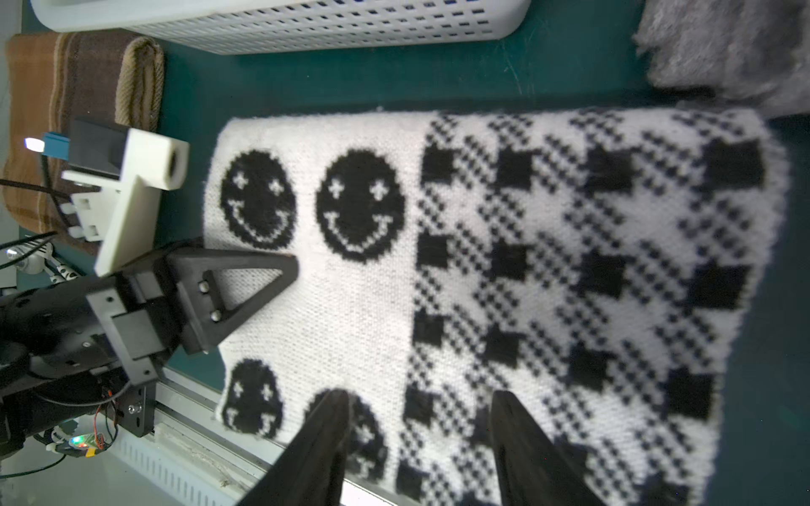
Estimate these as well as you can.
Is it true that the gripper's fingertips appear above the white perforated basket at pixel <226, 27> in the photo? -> no
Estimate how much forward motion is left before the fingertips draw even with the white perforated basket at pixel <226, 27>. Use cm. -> 17.4
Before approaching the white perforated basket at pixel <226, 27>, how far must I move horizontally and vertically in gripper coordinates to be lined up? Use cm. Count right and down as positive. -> [-12.9, -12.9]
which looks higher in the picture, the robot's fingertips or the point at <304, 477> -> the robot's fingertips
